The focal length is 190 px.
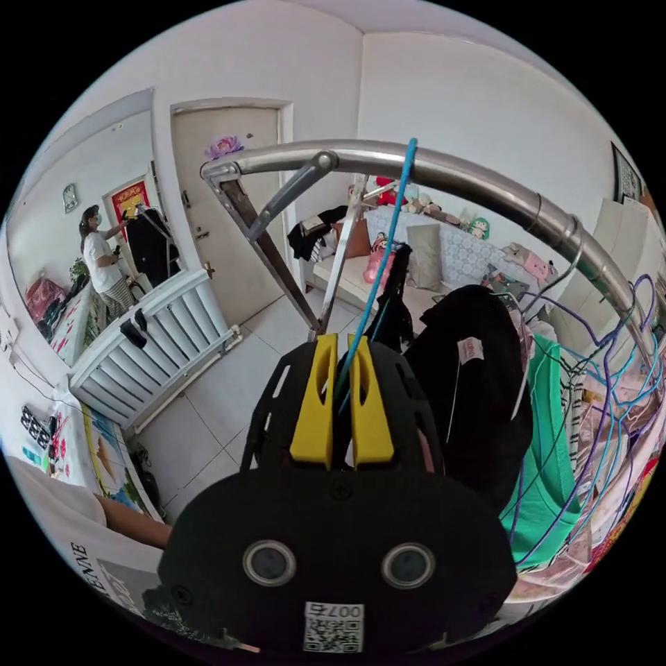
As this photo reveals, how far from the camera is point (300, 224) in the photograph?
178.4 cm

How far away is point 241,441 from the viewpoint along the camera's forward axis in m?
1.378
